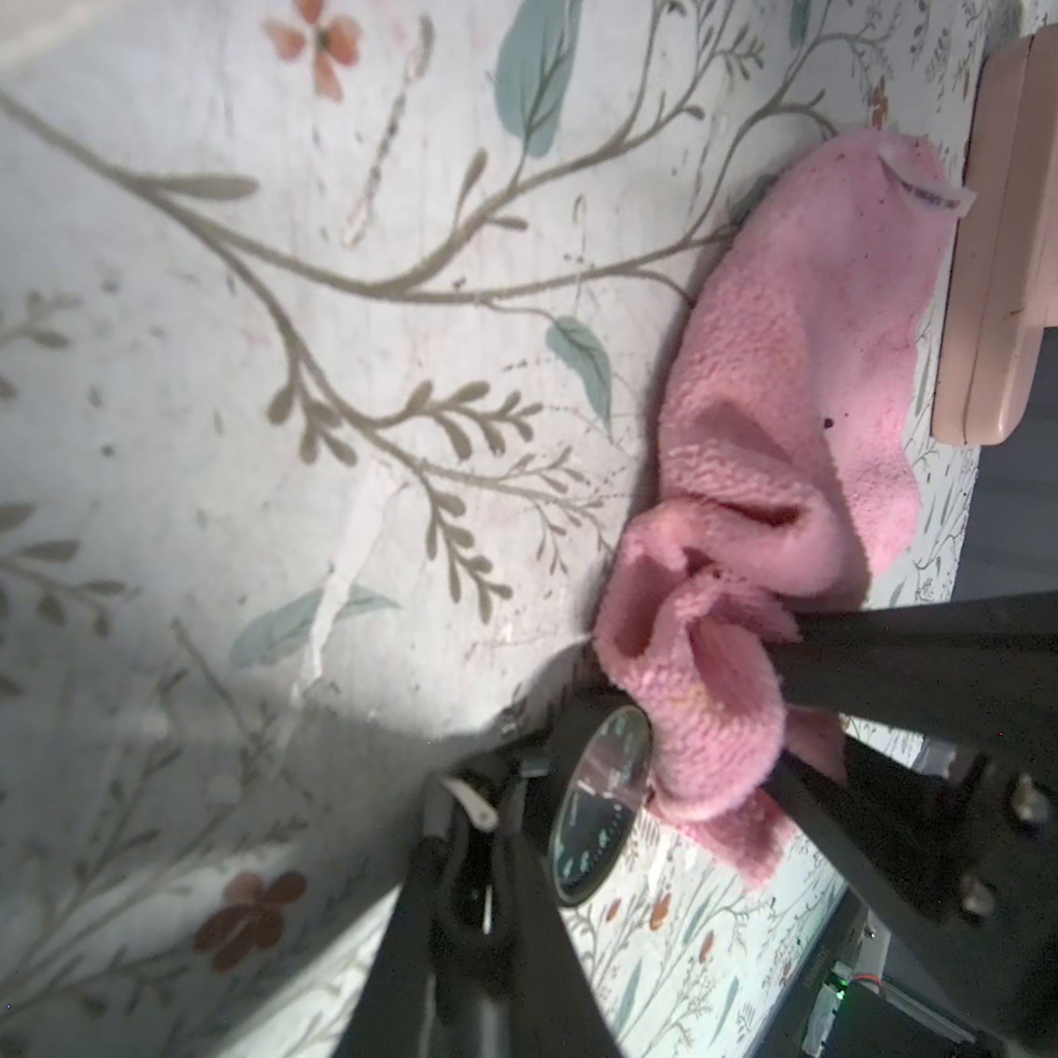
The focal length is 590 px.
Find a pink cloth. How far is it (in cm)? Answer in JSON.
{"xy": [785, 512], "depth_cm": 12.4}
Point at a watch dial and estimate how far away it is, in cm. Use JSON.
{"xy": [603, 802], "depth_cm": 11.7}
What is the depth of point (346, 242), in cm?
7.2
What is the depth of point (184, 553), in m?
0.066
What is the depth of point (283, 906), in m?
0.084
